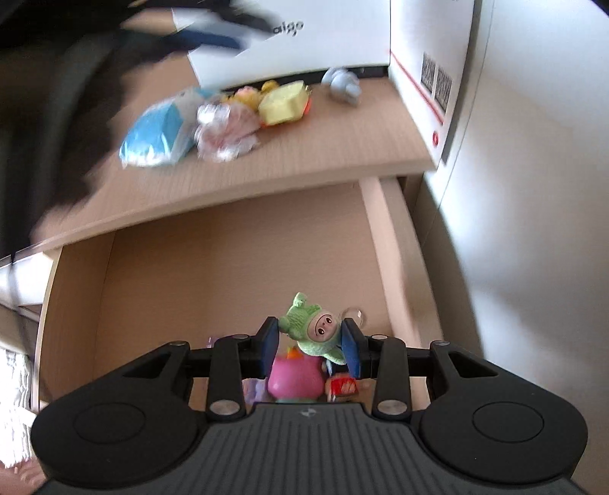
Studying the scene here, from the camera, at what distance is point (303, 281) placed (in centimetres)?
33.9

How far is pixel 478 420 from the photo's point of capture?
0.158 ft

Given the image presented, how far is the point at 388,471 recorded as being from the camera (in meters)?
0.04

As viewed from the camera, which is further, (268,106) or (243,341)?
(268,106)

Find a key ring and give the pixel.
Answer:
(354, 313)

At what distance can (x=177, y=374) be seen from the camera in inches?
2.74

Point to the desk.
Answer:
(323, 144)

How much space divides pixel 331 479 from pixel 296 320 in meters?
0.09

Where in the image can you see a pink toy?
(293,375)

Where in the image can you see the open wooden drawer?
[236, 267]

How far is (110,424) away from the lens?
0.142ft

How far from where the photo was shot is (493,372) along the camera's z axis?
0.219 feet

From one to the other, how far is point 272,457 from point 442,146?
27.9 centimetres

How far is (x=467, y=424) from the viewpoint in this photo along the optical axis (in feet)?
0.16

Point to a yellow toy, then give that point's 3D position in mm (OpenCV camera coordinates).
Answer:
[284, 100], at (-29, -175, 271)

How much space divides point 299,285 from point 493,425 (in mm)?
297

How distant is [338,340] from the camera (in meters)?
0.13

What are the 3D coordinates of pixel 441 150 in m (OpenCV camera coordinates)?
(0.128, -0.110, 0.242)

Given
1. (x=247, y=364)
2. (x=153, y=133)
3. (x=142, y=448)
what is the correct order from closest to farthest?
(x=142, y=448) < (x=247, y=364) < (x=153, y=133)

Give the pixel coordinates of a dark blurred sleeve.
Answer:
(56,114)

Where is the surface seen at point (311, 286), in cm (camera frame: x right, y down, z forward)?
(0.1, 2.9, 33.6)

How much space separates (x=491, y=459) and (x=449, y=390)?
0.03 meters

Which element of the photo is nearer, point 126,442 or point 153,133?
point 126,442
